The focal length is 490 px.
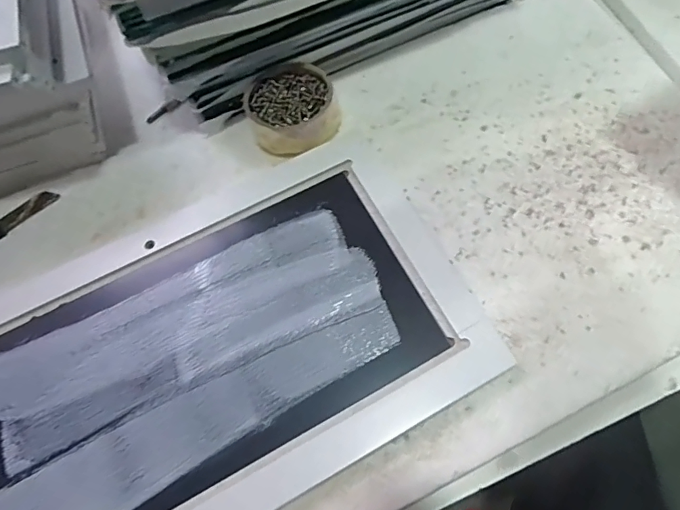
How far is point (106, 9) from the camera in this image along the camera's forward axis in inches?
15.41

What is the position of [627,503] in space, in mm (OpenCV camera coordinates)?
(330, 286, 532)

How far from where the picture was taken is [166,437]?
1.225 feet

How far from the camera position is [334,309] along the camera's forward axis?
0.392 m

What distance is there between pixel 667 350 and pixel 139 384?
0.408 m

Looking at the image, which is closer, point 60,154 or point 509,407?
point 509,407

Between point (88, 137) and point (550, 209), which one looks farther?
point (88, 137)

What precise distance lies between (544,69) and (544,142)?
0.096m

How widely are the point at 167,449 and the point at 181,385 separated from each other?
0.147 ft

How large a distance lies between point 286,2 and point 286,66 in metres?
0.059

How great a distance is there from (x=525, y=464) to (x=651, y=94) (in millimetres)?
367

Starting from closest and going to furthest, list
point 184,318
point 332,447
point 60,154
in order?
point 332,447, point 184,318, point 60,154

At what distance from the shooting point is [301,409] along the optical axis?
36.5 centimetres

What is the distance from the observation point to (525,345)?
14.46 inches

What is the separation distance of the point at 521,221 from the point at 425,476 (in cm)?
22.1

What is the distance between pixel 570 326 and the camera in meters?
0.368

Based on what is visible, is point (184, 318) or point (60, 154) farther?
point (60, 154)

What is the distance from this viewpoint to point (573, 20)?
1.652 feet

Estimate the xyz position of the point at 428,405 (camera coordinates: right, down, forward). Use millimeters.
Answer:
(66, 110, 353)

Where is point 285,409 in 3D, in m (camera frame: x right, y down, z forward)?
(-0.038, 0.113, 0.367)

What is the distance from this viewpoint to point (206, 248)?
436 mm

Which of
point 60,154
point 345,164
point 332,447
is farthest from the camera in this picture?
point 60,154

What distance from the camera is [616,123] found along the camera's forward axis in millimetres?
440
